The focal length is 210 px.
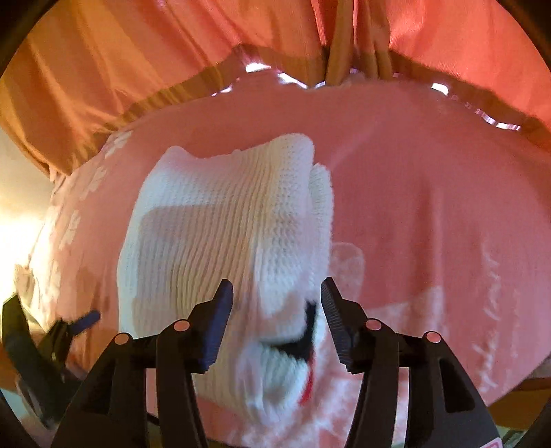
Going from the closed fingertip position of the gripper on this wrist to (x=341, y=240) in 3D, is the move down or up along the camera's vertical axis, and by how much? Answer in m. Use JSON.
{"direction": "up", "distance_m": 0.027}

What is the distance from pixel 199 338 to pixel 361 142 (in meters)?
0.313

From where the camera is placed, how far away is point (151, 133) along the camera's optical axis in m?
0.413

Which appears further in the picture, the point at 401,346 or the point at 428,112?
the point at 428,112

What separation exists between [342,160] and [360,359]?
26.0 centimetres

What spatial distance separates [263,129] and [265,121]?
0.080 ft

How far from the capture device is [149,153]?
0.376 metres

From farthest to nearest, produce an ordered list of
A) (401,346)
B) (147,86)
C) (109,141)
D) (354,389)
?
(109,141) → (147,86) → (354,389) → (401,346)

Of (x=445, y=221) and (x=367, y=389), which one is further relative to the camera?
(x=445, y=221)

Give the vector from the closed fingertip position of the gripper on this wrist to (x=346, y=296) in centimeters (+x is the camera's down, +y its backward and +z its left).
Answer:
(3.0, -7.5, -7.1)

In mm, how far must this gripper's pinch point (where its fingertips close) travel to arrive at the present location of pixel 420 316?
166

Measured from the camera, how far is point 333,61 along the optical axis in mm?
292

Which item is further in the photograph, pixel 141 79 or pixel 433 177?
pixel 141 79

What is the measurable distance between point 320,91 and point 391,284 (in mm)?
366

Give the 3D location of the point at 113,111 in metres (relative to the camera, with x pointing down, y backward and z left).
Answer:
(-0.320, -0.372, 0.437)

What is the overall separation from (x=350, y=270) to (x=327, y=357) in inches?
3.65

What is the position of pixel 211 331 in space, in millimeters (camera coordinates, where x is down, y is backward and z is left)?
(41, -77, 26)

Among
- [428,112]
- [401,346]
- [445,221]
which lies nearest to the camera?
[401,346]

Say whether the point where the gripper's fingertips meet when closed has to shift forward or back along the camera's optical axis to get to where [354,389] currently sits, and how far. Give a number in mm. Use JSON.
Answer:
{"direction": "forward", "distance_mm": 29}

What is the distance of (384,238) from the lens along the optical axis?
0.218m

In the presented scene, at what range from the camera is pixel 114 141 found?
1.492 feet

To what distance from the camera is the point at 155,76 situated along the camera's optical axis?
32.5 centimetres

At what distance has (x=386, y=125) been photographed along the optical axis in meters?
0.283

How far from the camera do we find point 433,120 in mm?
274

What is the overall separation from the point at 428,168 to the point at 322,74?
26.7 cm

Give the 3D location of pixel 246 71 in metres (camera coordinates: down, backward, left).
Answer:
(-0.386, -0.404, 0.072)

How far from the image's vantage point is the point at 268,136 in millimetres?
319
